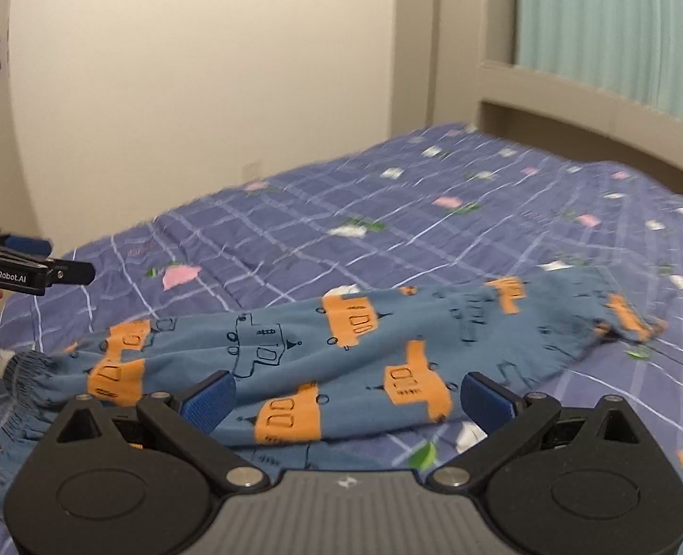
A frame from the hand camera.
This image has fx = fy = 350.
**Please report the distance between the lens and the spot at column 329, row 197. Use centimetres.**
In this image, the depth of the spot at column 329, row 197 is roughly 56.1 centimetres.

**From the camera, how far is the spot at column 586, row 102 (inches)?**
The camera sees the spot at column 586, row 102 at a depth of 45.6 inches.

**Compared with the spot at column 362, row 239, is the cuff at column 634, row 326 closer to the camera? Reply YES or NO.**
YES

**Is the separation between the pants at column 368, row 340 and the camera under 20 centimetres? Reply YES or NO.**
NO

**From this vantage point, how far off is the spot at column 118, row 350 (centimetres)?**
In camera coordinates, the spot at column 118, row 350 has a depth of 26.0 centimetres.

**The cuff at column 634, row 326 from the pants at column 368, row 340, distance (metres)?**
The 3D distance between the cuff at column 634, row 326 and the pants at column 368, row 340 comes to 0.285 metres.

